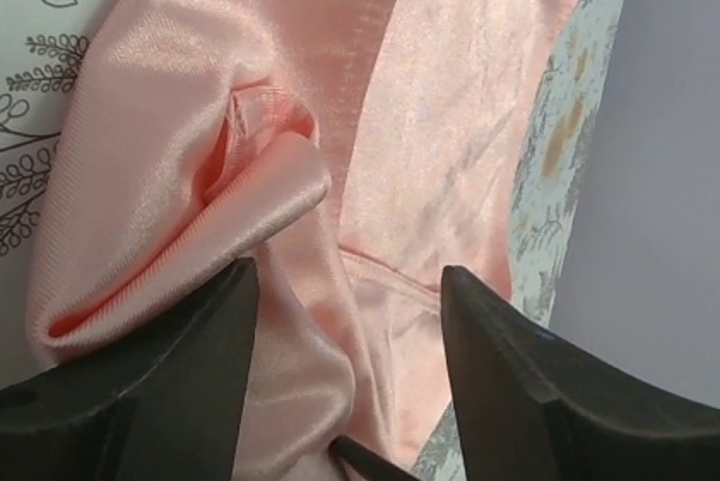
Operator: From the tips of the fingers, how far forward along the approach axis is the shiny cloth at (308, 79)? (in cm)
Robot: ~3.9 cm.
